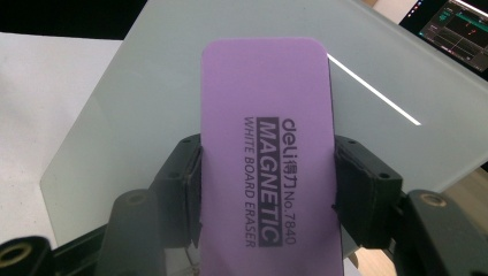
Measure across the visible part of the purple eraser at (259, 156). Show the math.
Physical size ≈ 4.6 cm
Opposite edges: (203, 156), (333, 156)
Apparent size = 333 − 203 = 130 px
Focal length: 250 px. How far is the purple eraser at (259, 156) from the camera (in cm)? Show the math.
Depth = focal length × physical size ÷ apparent size = 250 × 4.6 ÷ 130 = 8.8 cm
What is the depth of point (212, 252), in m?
0.09
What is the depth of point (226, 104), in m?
0.09
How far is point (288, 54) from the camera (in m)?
0.09
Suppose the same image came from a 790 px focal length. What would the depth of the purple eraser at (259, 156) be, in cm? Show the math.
Depth = focal length × physical size ÷ apparent size = 790 × 4.6 ÷ 130 = 28.0 cm
